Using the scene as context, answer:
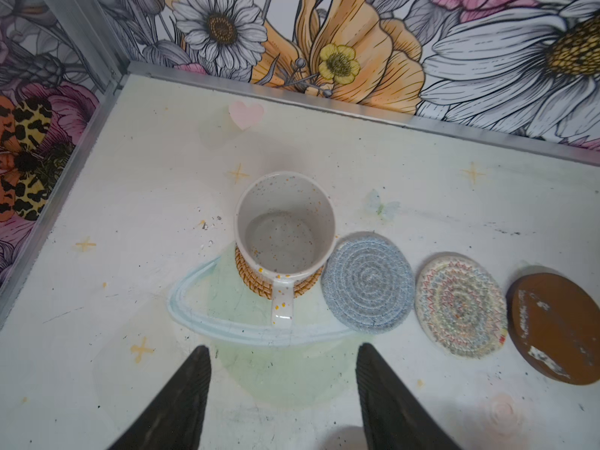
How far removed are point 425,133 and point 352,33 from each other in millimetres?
170

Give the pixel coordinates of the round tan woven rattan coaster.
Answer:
(251, 280)

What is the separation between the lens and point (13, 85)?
27.4cm

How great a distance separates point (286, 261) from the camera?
0.954 feet

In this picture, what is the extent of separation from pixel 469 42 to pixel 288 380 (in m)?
0.42

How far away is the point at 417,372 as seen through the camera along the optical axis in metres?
0.28

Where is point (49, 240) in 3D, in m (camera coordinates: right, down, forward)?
(-0.298, 0.018, 0.284)

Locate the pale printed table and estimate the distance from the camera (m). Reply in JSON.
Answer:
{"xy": [441, 195], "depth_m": 0.354}

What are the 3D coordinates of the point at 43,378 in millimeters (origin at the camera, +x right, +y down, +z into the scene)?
(-260, 146, 245)

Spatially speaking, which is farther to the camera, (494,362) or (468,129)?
(468,129)

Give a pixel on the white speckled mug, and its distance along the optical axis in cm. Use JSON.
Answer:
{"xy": [285, 230], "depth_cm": 30.2}

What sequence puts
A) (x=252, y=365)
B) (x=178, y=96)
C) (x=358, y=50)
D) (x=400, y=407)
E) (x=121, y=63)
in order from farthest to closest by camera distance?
(x=121, y=63) > (x=178, y=96) > (x=358, y=50) > (x=252, y=365) > (x=400, y=407)

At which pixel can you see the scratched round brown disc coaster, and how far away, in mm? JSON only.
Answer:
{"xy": [561, 329], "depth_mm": 301}

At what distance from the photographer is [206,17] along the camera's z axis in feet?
1.06

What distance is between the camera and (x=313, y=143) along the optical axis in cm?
36.0

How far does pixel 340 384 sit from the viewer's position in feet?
0.89

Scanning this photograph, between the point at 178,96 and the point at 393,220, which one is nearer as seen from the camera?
the point at 393,220

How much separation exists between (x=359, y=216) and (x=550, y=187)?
0.28 m

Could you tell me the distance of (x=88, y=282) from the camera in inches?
10.85

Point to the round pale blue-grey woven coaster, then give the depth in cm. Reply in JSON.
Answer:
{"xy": [368, 282], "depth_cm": 30.1}

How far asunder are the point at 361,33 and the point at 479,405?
41.7 centimetres

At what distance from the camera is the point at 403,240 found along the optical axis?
1.079 feet
